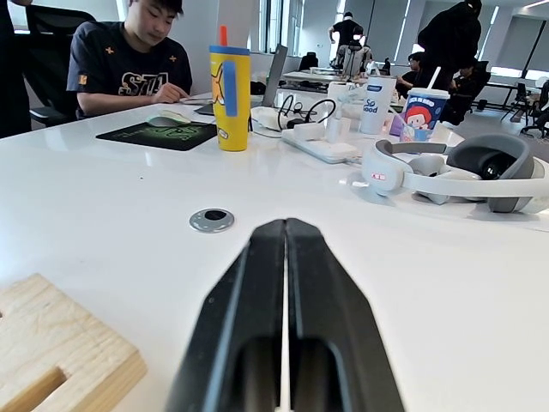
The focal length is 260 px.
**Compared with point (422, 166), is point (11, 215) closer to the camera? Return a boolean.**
True

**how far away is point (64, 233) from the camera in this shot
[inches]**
Approximately 11.7 in.

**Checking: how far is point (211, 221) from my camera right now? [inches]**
Approximately 13.2 in.

